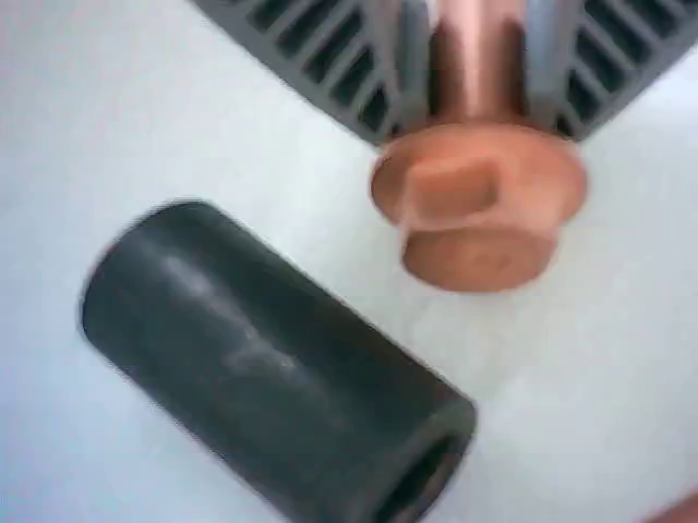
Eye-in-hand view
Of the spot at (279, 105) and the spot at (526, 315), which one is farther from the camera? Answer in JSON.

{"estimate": "spot at (526, 315)"}

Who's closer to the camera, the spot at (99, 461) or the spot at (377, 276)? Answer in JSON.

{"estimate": "spot at (377, 276)"}

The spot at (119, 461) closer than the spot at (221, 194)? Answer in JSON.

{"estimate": false}

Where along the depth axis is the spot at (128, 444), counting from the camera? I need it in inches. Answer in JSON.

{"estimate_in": 5.7}

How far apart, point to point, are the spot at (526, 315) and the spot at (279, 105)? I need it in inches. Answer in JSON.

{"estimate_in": 3.2}

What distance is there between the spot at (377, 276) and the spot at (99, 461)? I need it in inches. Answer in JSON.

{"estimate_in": 4.0}

